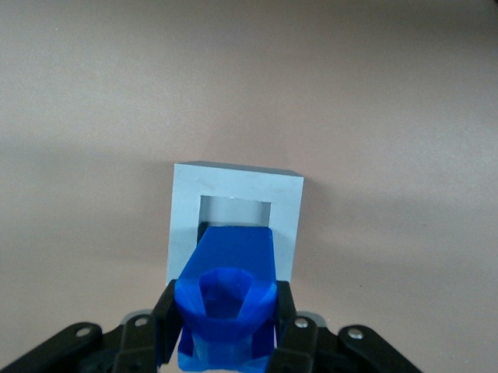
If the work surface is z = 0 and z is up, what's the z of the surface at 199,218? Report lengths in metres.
about 0.080 m
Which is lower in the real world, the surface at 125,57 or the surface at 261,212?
the surface at 125,57
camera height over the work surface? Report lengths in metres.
about 0.283 m
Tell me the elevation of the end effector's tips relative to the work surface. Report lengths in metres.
about 0.134 m
